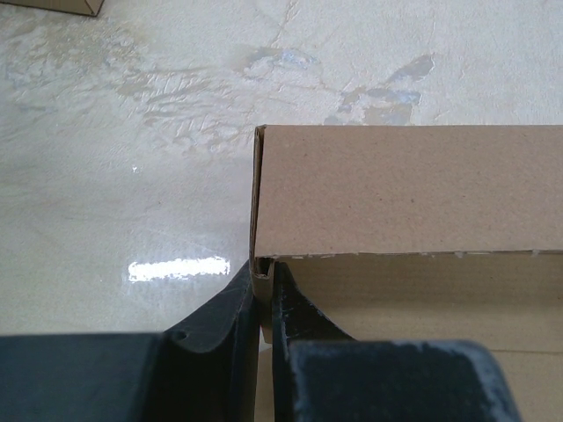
Point (465, 222) lies at roughly ninety-four millimetres from the camera.
Point (142, 36) lies at roughly two hundred twenty-seven millimetres from the camera.
Point (459, 332) lies at roughly one hundred sixty-five millimetres from the camera.
Point (164, 273) lies at roughly one hundred eighty-five millimetres from the camera.
Point (230, 85) lies at roughly two hundred fifteen millimetres from the camera.
Point (296, 44) lies at roughly two hundred twenty-one millimetres from the camera.
